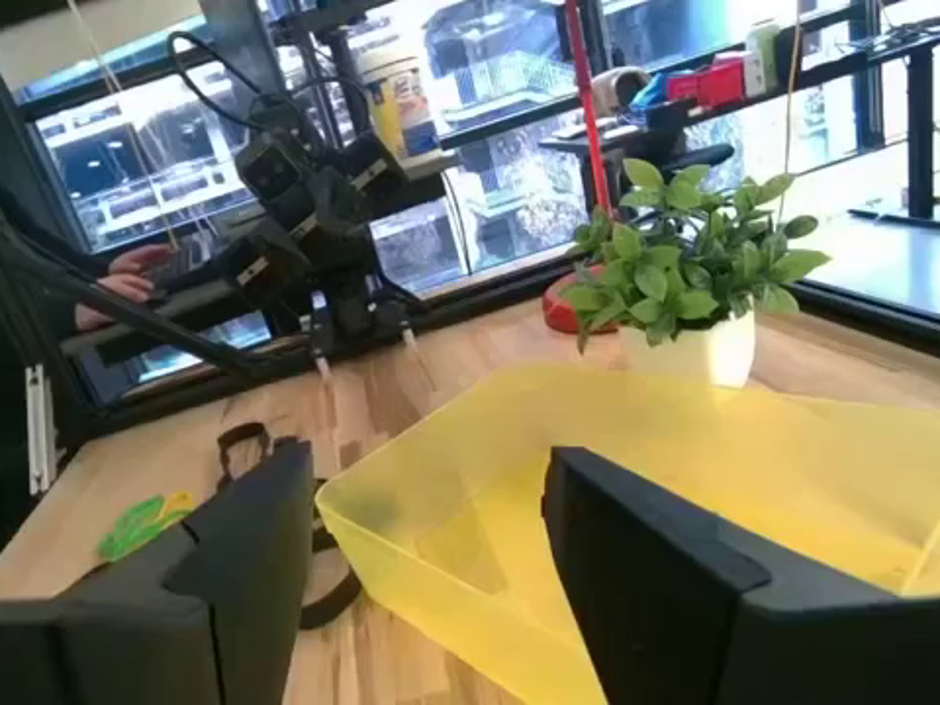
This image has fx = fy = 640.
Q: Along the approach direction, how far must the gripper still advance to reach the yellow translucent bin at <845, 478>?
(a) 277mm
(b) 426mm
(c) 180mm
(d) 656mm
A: (c) 180mm
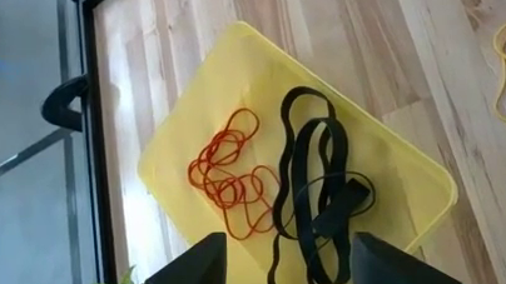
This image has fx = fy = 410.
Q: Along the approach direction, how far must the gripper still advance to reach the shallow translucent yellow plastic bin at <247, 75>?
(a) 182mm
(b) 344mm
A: (b) 344mm
